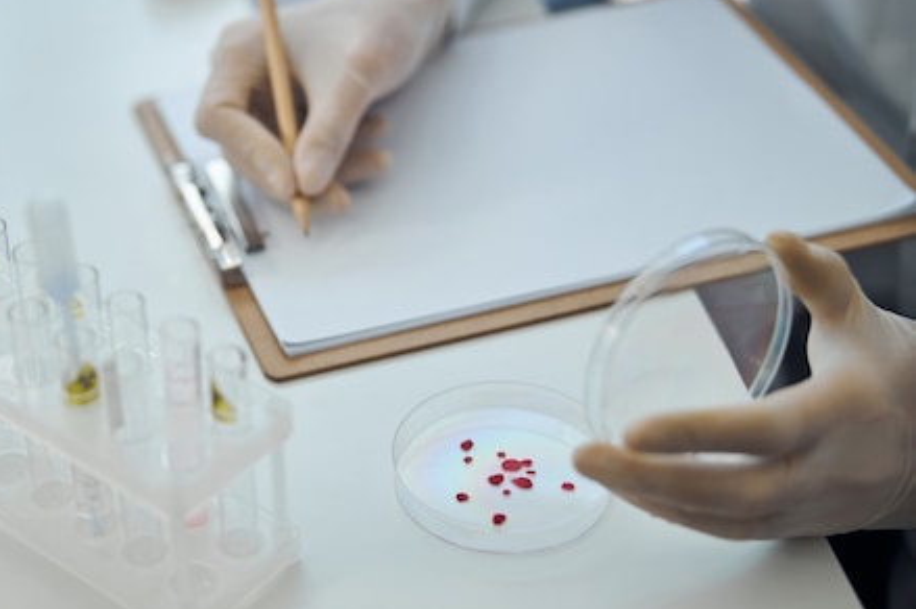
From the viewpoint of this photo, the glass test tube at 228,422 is 97.6 centimetres away.
